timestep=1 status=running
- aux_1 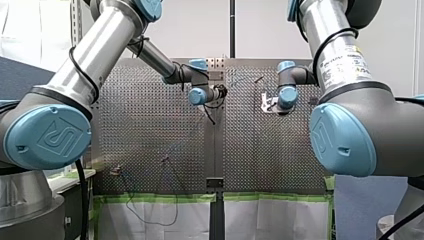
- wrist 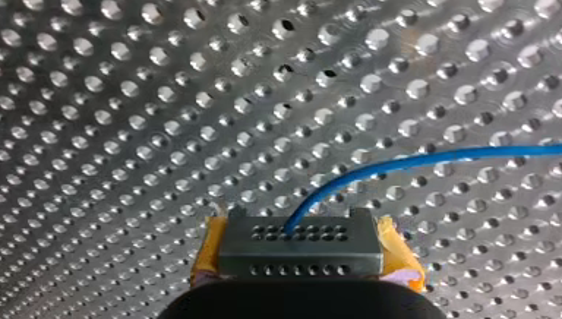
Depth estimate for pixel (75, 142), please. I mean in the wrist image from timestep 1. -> About 26.2 cm.
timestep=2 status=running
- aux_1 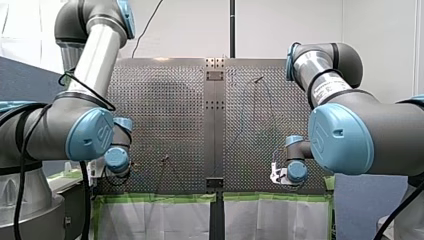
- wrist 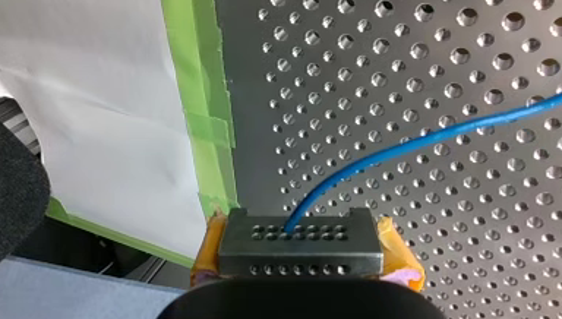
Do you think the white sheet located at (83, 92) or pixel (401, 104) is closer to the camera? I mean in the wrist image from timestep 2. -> Pixel (401, 104).
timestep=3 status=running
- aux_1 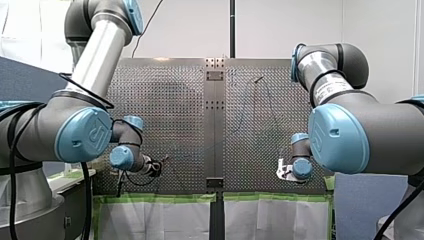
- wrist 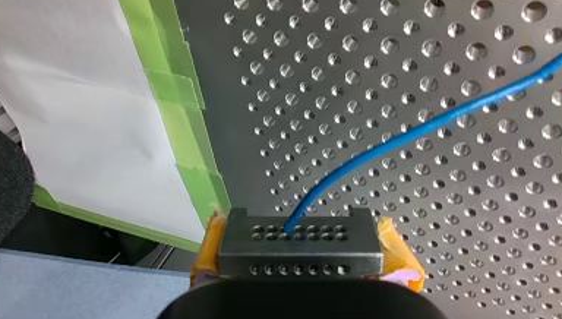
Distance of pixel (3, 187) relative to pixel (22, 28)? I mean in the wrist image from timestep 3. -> About 23.0 cm.
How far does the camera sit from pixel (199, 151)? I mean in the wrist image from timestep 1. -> About 24.2 cm.
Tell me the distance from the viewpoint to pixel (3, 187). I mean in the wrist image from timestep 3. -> About 50.7 cm.
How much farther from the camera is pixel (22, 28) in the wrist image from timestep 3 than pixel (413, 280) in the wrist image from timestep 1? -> 24.3 cm.
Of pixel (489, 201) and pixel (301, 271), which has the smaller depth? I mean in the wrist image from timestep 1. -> Pixel (301, 271).
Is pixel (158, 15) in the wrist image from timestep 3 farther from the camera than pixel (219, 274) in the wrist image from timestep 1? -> Yes.
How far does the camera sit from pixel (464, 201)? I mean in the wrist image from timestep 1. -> About 22.1 cm.
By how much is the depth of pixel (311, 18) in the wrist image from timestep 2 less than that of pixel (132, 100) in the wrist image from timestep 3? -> 9.8 cm.
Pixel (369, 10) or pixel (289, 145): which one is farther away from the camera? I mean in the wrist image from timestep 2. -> Pixel (289, 145).
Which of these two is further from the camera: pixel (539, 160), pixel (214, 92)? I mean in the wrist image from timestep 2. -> Pixel (214, 92).
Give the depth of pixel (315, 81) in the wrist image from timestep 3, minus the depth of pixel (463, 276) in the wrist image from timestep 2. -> -6.7 cm.
